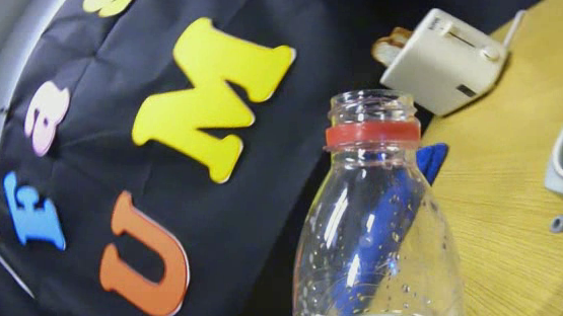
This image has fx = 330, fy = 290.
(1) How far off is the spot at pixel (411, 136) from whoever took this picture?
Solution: About 0.092 m
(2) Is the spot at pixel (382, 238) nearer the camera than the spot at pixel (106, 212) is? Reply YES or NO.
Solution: YES
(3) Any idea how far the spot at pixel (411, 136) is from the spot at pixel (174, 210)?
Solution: About 0.672 m
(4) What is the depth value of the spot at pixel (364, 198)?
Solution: About 0.088 m
